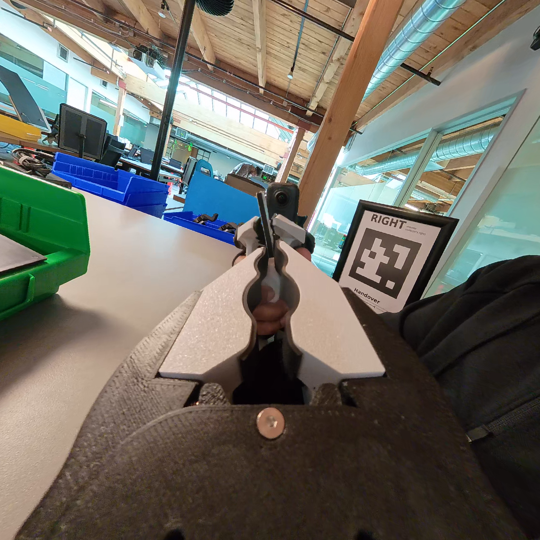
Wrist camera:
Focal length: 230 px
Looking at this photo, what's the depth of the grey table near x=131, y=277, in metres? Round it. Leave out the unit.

0.30

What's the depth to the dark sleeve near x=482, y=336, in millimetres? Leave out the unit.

267

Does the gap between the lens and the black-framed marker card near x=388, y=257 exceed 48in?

No

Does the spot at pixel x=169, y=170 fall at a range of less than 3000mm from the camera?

No

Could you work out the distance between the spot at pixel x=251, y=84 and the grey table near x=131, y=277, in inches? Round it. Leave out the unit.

242

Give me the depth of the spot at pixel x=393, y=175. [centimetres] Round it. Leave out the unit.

403

